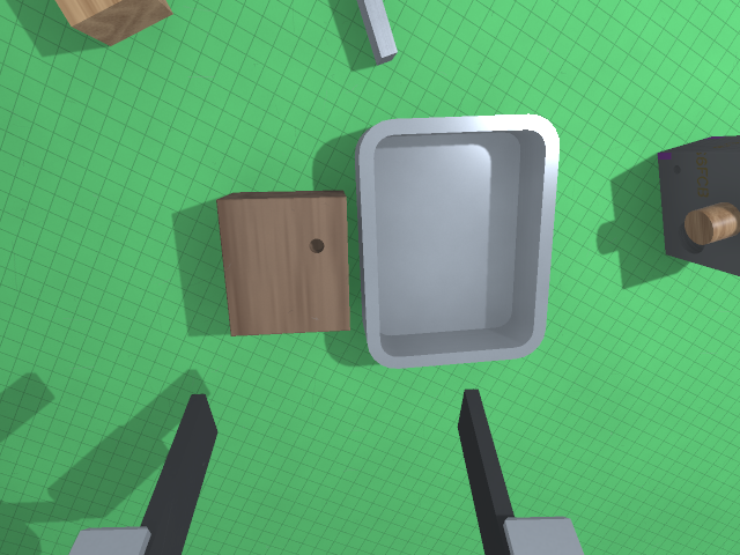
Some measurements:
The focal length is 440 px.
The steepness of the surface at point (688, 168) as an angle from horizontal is 90 degrees.
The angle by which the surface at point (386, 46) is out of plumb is 89 degrees.
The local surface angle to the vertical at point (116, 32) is 0 degrees.
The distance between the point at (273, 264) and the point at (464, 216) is 12 centimetres.
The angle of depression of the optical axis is 73 degrees.
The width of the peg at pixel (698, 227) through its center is 2 centimetres.
